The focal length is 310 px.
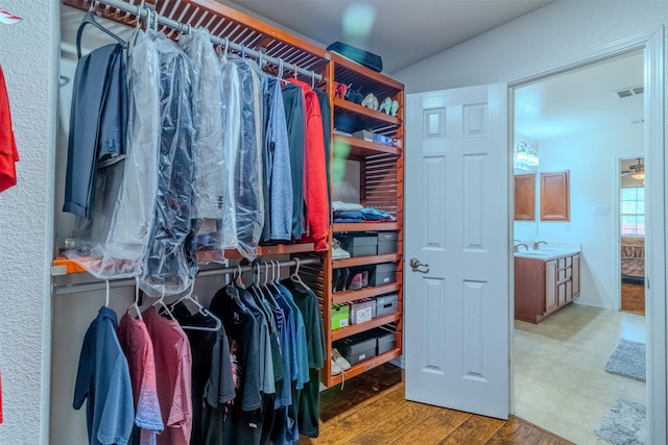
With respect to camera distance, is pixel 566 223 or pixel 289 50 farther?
pixel 566 223

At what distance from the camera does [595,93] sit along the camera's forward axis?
2.99 metres

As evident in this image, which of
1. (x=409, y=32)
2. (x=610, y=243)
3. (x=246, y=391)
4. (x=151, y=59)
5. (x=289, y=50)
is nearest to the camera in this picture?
(x=151, y=59)

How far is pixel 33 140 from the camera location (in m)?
0.86

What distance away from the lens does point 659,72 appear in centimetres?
142

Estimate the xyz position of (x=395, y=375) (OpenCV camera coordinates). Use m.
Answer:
(0.48, 1.21, 2.42)

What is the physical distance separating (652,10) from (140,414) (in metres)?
2.72

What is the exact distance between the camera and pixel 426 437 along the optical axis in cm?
172

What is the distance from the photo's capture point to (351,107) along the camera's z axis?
1839 millimetres

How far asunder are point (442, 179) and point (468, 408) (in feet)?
4.89

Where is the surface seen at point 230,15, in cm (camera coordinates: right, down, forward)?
(-45, -91, 134)

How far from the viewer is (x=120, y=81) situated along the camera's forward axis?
3.39 feet

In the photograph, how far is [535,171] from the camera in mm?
4867

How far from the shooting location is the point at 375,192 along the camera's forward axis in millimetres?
2418

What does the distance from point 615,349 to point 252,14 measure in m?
4.19

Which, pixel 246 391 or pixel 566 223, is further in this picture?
pixel 566 223

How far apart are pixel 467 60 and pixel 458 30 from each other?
21cm

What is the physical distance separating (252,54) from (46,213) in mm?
1061

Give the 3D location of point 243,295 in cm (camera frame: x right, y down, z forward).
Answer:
(-42, 34, 142)

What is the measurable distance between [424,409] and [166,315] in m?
1.70

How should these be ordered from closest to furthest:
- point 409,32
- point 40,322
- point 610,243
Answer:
point 40,322 < point 409,32 < point 610,243

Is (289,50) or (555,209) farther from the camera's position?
(555,209)

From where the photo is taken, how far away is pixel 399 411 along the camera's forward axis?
1.98m
